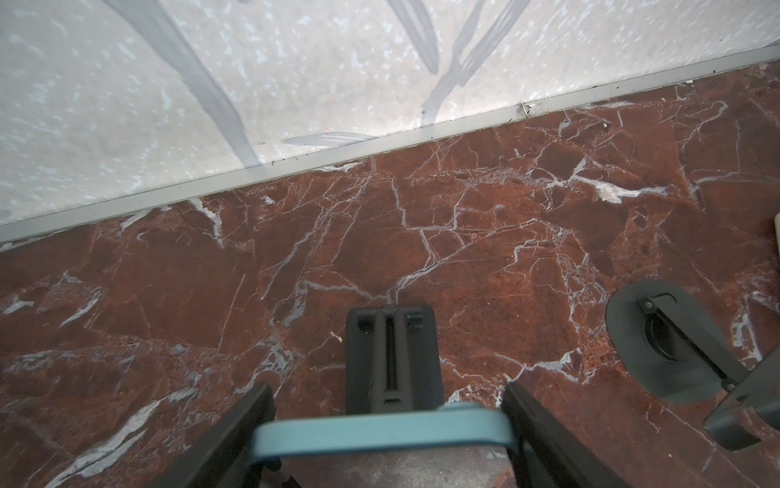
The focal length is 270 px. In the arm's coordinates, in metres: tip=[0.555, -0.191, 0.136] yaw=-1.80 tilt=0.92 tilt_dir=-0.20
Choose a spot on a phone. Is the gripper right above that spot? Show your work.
Phone: at (380, 435)
Where the gripper would land: (386, 401)
Offset right in the image ≈ 0.000 m
Offset up in the image ≈ -0.005 m
Image right, in the arm's axes = (cos(yaw), sin(yaw)) = (cos(-1.80), sin(-1.80)) = (-0.227, -0.974)
Image up, in the arm's axes = (-sin(yaw), cos(yaw)) = (0.974, -0.227)
Move = offset right × image right + offset up × image up = 0.000 × (-0.227, -0.974) + (-0.005) × (0.974, -0.227) = (-0.005, 0.001) m
New position = tip + move = (0.555, -0.191) + (-0.005, 0.001) = (0.550, -0.190) m
Length of the move = √((-0.005)² + 0.001²) = 0.005 m
Lined up (within 0.02 m)? 0.005 < 0.02, so yes
